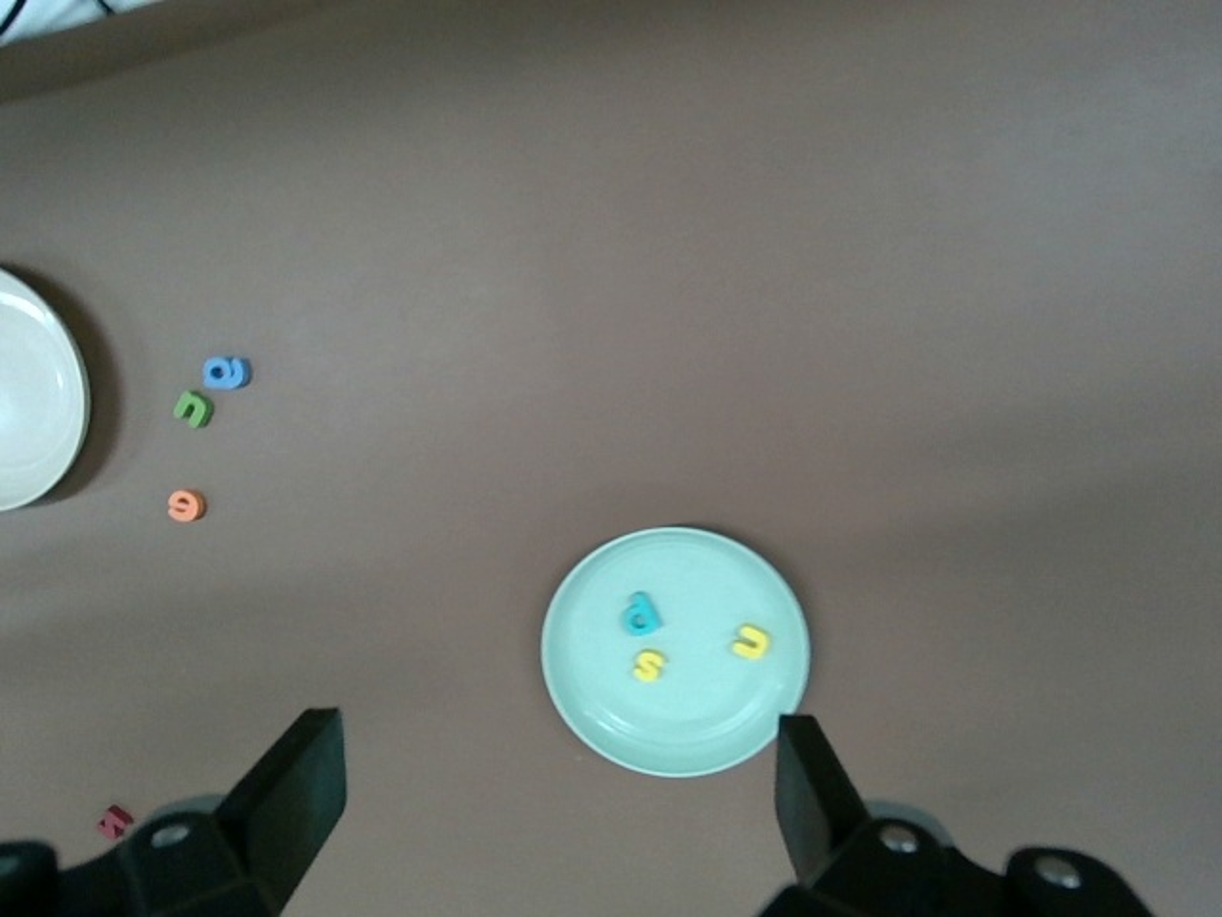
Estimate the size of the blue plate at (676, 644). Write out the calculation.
Real size ≈ 19.9 cm
Edge pixels: (583, 560), (767, 743)
Apparent size = sqrt((767 - 583)^2 + (743 - 560)^2) = 260 px
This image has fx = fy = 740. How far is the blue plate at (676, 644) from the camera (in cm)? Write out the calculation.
Distance from the camera = focal length * real size / apparent size = 740 * 19.9 / 260 = 56.6 cm
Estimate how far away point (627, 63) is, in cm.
51.9
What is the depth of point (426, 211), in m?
0.55
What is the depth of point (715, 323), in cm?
54.0
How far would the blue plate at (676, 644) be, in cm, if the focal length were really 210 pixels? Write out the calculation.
Distance from the camera = focal length * real size / apparent size = 210 * 19.9 / 260 = 16.1 cm
